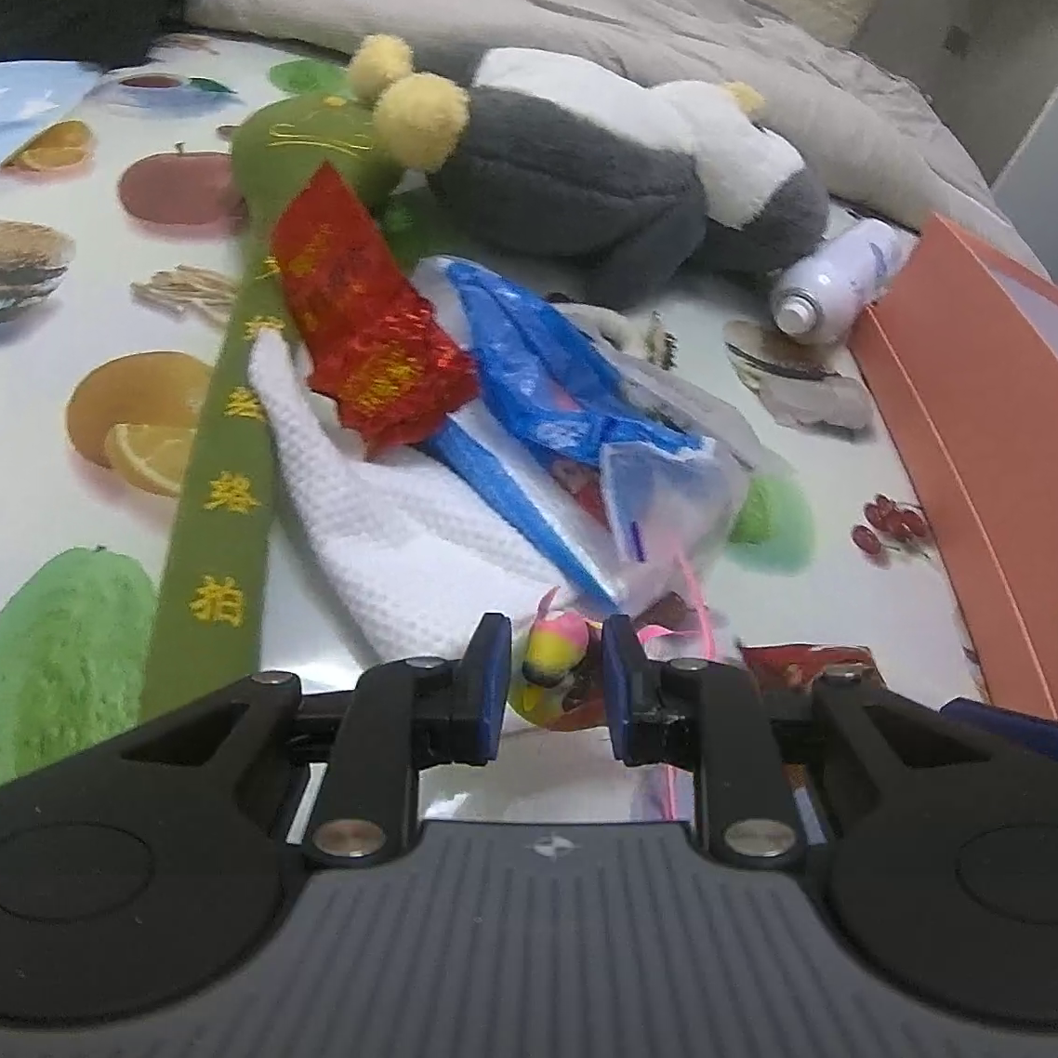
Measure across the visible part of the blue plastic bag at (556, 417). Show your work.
Real size ≈ 7.1 cm
Edges: (482, 495), (609, 362)
Size in pixels = √((609 - 482)² + (495 - 362)²) = 184 px
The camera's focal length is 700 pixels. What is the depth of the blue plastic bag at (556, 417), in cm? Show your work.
Distance = focal length × real size / size in pixels = 700 × 7.1 / 184 = 27.0 cm
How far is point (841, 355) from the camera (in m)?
0.462
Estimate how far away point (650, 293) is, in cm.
39.7
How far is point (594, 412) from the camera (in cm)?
25.8
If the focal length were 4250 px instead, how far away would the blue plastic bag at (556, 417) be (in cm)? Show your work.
Distance = focal length × real size / size in pixels = 4250 × 7.1 / 184 = 164.0 cm
